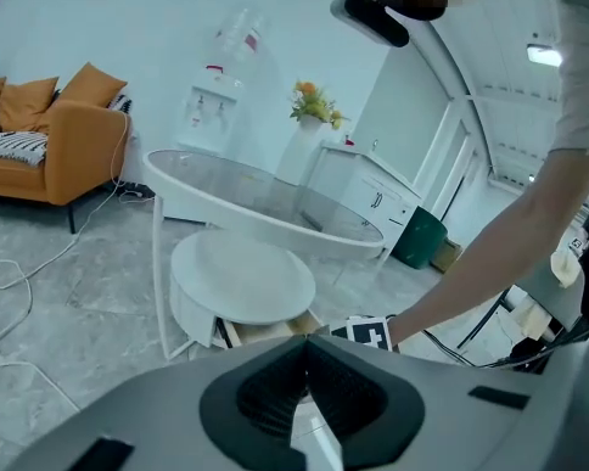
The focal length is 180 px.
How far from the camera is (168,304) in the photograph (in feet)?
1.670

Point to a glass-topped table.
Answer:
[265,192]

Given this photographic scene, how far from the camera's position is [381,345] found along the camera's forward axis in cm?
19.7

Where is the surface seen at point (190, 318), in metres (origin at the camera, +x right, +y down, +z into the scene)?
(-0.246, 0.192, 0.380)

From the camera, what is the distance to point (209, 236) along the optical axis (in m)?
0.612

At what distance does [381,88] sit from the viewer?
1461mm

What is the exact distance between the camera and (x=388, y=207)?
1.440 m

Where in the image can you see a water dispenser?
(220, 62)

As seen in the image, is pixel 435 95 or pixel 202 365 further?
pixel 435 95

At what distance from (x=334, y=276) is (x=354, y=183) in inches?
25.00

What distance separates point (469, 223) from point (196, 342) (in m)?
5.671

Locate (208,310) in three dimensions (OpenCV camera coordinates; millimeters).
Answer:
(-178, 154, 346)

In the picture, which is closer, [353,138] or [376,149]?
[353,138]

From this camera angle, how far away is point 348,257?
0.244 meters

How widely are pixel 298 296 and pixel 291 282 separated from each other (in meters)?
0.060

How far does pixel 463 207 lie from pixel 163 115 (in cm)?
522.3

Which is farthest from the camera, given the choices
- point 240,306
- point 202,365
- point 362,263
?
point 362,263

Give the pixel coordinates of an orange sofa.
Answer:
[84, 155]

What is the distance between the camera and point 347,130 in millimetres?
1348

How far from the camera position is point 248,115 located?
1140 millimetres
